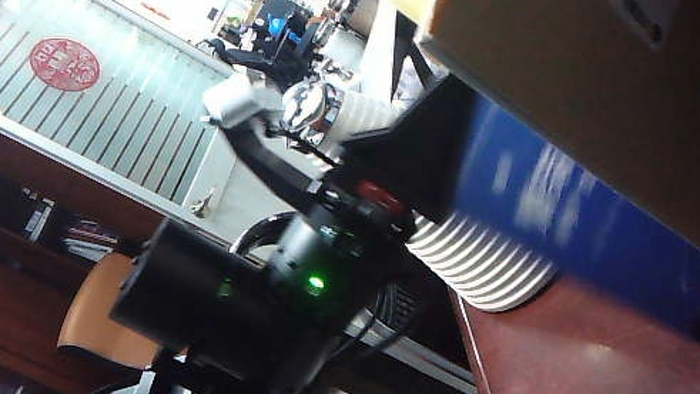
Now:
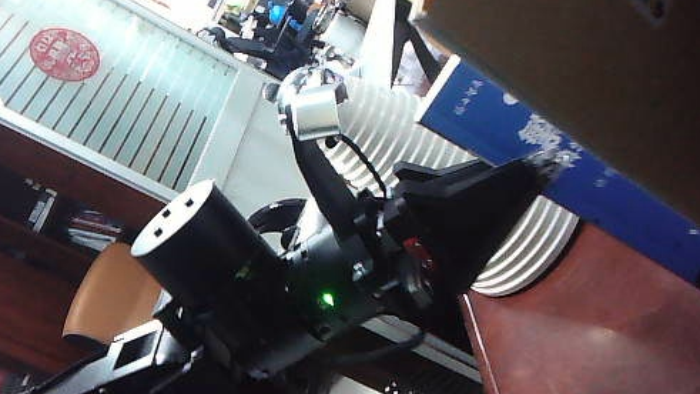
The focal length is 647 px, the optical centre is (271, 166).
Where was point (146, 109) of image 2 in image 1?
[145, 120]
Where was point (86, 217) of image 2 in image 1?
[82, 227]
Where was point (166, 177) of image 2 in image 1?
[163, 188]
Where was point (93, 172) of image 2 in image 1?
[91, 182]
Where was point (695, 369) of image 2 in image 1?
[691, 387]
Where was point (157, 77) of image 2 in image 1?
[156, 88]
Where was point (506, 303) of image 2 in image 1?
[504, 319]
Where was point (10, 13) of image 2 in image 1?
[11, 23]
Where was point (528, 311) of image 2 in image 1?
[525, 328]
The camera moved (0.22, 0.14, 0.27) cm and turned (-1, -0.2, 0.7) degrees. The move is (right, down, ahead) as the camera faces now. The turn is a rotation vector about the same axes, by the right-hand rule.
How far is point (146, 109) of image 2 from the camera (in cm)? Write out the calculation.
In image 1: (145, 120)
Lens distortion: small
With the camera's turn undone = (145, 120) rotated by (1, 0.2, -0.7) degrees = (147, 110)
Shift in x = 147 - 146 = 1 px, too small to triangulate
Estimated depth: about 250.8 cm
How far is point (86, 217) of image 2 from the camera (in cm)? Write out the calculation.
In image 1: (82, 227)
Lens distortion: small
With the camera's turn undone = (82, 227) rotated by (1, 0.2, -0.7) degrees = (85, 218)
Shift in x = 85 - 86 = -1 px, too small to triangulate
Estimated depth: about 289.6 cm
